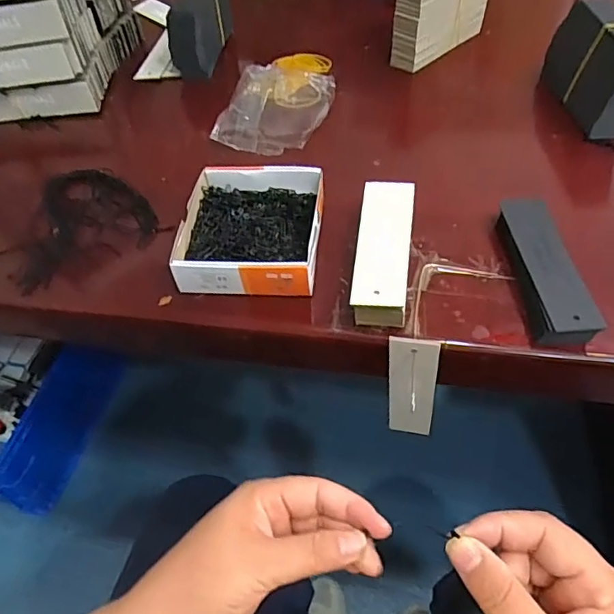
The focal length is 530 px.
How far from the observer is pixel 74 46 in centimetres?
50.6

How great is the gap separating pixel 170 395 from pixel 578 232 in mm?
863

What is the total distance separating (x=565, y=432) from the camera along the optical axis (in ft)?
3.33

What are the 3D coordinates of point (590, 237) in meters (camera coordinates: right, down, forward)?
(0.284, -0.069, 0.526)

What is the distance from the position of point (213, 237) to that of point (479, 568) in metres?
0.28

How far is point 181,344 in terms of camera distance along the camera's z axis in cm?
112.7

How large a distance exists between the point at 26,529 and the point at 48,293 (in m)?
0.83

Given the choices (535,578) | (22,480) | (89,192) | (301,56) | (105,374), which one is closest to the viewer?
(535,578)

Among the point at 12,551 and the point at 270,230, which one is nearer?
the point at 270,230

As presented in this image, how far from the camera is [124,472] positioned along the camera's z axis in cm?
108.2

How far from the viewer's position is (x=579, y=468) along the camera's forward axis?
1.00 meters

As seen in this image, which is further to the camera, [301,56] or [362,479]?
[362,479]

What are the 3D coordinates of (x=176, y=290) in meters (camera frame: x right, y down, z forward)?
(-0.095, -0.012, 0.383)

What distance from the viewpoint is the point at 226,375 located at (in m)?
1.15

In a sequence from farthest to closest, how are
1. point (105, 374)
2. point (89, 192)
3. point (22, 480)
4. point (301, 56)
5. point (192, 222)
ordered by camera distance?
point (105, 374) → point (22, 480) → point (301, 56) → point (89, 192) → point (192, 222)

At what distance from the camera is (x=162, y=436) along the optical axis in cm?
111.7

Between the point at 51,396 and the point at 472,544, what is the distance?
93.1 cm

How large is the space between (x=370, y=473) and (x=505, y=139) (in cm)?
68.6

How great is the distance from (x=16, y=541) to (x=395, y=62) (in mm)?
1064

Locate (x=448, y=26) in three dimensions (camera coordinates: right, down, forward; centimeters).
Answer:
(15.3, -30.4, 57.0)

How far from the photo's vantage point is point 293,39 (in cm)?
68.7

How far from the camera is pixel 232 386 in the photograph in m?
1.15

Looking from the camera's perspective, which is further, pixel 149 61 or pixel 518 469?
pixel 518 469
